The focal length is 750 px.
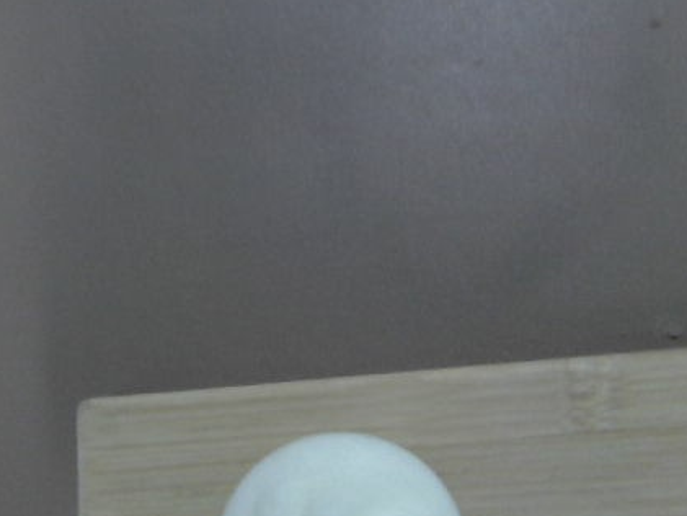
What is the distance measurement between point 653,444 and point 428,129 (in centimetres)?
11.2

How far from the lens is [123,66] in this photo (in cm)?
25.6

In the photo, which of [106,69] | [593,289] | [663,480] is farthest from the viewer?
[106,69]

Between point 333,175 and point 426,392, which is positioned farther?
point 333,175

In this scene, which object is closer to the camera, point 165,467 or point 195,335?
point 165,467

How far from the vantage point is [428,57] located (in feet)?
0.81

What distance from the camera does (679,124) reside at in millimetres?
236

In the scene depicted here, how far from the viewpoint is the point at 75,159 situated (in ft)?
0.83

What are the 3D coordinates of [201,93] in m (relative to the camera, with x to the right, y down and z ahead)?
(-0.048, -0.055, 0.252)

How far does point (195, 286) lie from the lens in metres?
0.24

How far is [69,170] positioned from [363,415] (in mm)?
130

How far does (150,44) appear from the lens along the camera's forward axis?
25.7cm

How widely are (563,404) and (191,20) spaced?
0.565 ft

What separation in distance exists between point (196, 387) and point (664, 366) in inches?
5.31

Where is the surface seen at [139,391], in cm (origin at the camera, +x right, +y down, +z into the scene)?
(-6.4, 4.2, 23.6)

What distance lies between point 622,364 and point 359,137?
10.4 cm

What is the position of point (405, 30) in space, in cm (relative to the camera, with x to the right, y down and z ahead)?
(2.0, -7.5, 24.9)

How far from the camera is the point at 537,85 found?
0.24m

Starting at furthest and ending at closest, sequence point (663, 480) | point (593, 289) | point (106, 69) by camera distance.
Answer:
point (106, 69) > point (593, 289) > point (663, 480)

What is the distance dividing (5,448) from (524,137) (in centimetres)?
19.2

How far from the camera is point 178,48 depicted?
0.26m

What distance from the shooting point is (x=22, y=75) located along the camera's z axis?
0.26 m
